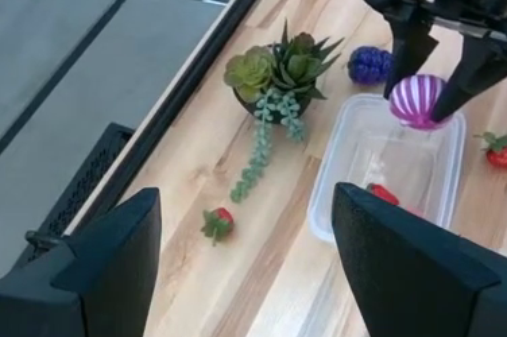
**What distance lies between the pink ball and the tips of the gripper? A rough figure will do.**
0.33 m

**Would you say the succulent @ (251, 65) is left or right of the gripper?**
Right

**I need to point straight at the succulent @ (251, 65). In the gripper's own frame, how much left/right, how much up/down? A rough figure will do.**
Right: 0.04 m and down: 0.05 m

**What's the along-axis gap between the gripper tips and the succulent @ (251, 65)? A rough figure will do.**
0.41 m

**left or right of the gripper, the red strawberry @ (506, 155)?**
Right

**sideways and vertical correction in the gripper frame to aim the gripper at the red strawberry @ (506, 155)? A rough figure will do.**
Right: 0.29 m and down: 0.11 m

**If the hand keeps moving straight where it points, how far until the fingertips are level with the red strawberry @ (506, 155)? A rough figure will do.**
0.30 m

